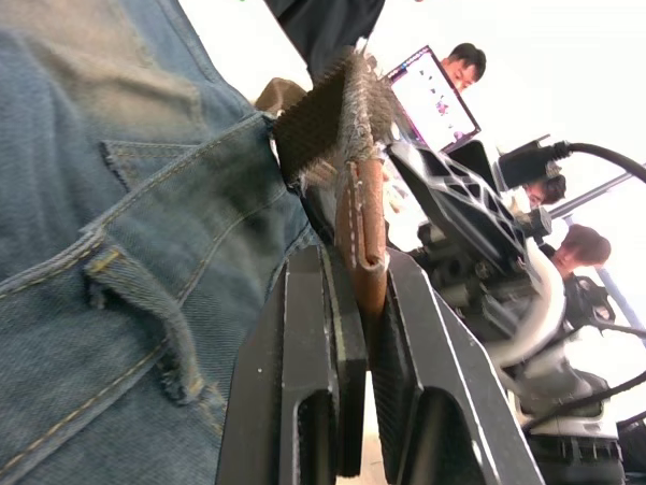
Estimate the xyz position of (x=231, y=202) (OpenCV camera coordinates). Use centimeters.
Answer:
(-4.8, -2.1, 22.1)

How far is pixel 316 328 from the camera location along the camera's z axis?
0.064 metres

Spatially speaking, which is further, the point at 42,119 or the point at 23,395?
the point at 42,119

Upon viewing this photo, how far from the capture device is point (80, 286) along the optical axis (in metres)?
0.131

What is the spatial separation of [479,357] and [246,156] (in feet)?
0.648

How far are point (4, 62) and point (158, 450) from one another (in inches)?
6.24

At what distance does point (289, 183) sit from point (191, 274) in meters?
0.109

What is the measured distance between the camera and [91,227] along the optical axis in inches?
5.54

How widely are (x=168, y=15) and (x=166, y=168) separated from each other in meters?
0.256

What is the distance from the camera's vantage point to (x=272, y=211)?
24.9cm

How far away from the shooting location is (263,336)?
66mm

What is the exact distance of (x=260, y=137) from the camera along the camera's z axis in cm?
25.3

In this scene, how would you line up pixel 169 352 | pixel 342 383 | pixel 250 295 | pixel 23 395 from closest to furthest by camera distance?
1. pixel 342 383
2. pixel 23 395
3. pixel 169 352
4. pixel 250 295

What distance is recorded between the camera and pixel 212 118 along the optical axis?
30.7 centimetres

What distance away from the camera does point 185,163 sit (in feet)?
0.650

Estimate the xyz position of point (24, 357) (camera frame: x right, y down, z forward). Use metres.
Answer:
(-0.079, 0.030, 0.110)

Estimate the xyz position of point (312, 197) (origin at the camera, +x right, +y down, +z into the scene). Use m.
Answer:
(-0.007, -0.027, 0.258)

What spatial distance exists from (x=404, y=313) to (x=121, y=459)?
0.331 ft

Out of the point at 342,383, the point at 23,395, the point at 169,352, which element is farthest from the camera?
the point at 169,352

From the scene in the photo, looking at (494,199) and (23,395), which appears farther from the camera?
(494,199)

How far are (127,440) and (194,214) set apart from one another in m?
0.100

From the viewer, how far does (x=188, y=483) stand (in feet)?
0.441

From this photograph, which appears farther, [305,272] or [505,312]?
[505,312]
